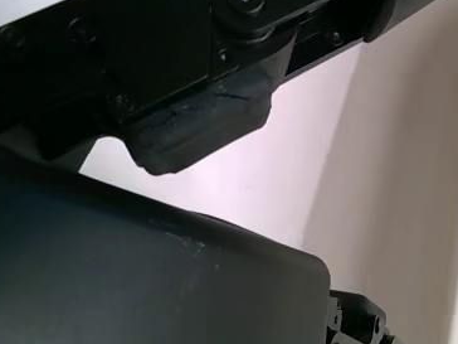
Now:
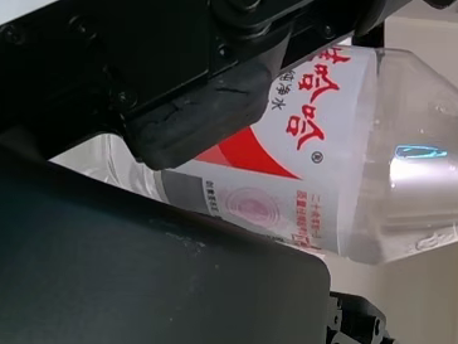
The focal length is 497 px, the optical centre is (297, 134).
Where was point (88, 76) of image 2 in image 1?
on the gripper
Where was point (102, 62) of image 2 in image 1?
on the gripper
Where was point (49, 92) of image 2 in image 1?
on the gripper
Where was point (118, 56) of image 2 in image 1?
on the gripper
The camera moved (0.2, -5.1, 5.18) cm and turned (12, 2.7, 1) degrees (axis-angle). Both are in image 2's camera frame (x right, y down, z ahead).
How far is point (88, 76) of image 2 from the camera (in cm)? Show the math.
Match in image 1: it moves with the camera, so can't triangulate
Depth by eye: about 7.1 cm
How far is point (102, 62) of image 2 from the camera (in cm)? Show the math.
Match in image 1: it moves with the camera, so can't triangulate
Depth by eye: about 7.2 cm
